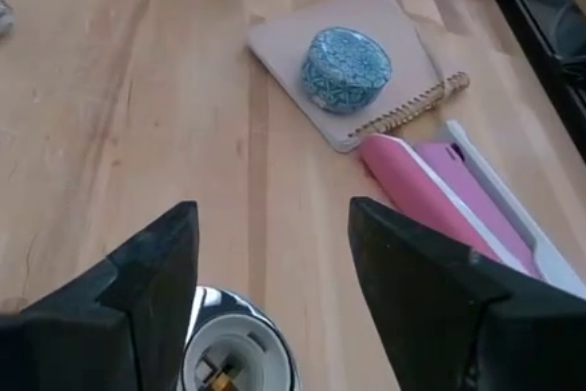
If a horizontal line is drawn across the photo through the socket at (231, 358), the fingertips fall above it.
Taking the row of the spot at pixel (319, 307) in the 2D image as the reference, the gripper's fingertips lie above it.
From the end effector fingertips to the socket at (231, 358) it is 13.9 cm.
